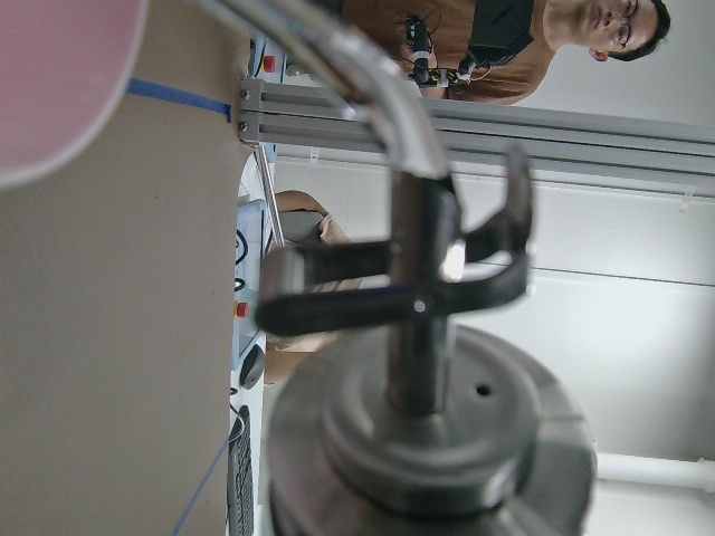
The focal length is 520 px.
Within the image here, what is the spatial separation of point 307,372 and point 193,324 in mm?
347

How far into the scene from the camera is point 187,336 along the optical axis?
477mm

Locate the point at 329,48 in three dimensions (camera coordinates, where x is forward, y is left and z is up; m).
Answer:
(0.165, 0.010, 0.070)

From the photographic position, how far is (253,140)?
21.60 inches

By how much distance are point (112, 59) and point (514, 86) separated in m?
1.631

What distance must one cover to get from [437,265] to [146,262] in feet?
0.979

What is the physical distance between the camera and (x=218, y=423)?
2.006 feet

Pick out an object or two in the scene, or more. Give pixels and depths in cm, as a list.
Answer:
- cap [431, 436]: 14.5 cm

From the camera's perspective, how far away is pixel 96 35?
85mm

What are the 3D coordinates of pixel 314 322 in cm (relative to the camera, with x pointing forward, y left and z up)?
(12.8, 1.1, -1.4)

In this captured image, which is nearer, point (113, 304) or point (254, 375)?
point (113, 304)

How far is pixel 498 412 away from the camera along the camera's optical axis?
151 millimetres

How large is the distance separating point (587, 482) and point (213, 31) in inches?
18.32

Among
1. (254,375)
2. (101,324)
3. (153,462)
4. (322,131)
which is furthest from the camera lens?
(254,375)

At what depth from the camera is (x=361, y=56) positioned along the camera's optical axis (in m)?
0.164

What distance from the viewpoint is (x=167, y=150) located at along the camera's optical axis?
39.1 centimetres

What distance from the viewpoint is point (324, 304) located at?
0.129m

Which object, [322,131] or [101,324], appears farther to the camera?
[322,131]
